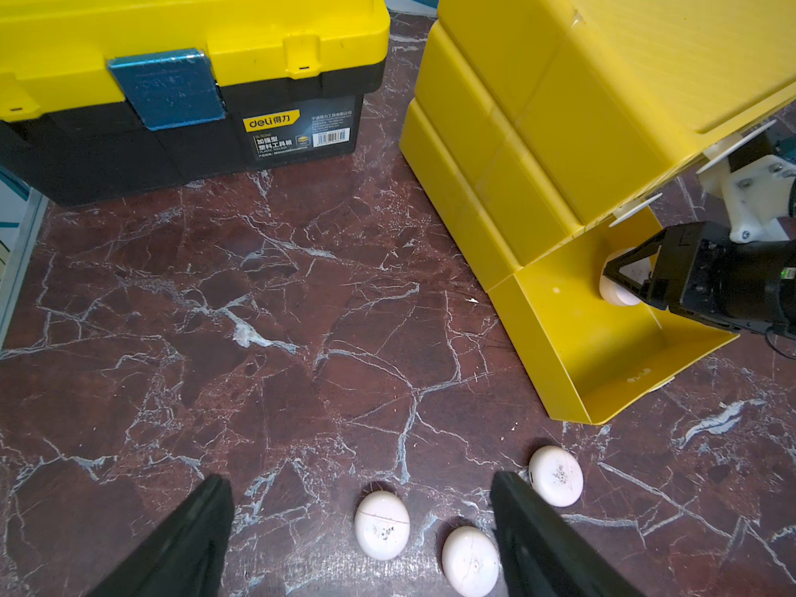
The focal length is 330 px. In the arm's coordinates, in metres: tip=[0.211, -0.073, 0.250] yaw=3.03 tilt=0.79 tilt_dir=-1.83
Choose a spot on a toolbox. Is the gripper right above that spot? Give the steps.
Toolbox: at (114, 98)
Going straight down, the gripper lands at: (324, 433)
Gap right in the image: about -0.167 m
Gap up in the image: about 0.226 m
Image right, in the arm's axes = (cos(yaw), sin(yaw)) = (cos(3.03), sin(3.03)) = (-0.994, 0.111)
Image up, in the arm's axes = (-sin(yaw), cos(yaw)) = (-0.111, -0.994)
Move = gap right * image right + gap up * image up = -0.167 * (-0.994, 0.111) + 0.226 * (-0.111, -0.994) = (0.141, -0.243) m
Target = tip + move = (0.211, -0.073) + (0.141, -0.243) = (0.352, -0.316) m
Length of the move = sqrt(0.141^2 + (-0.243)^2) = 0.281 m
Lined up (within 0.02 m)? 0.281 >= 0.02, so no
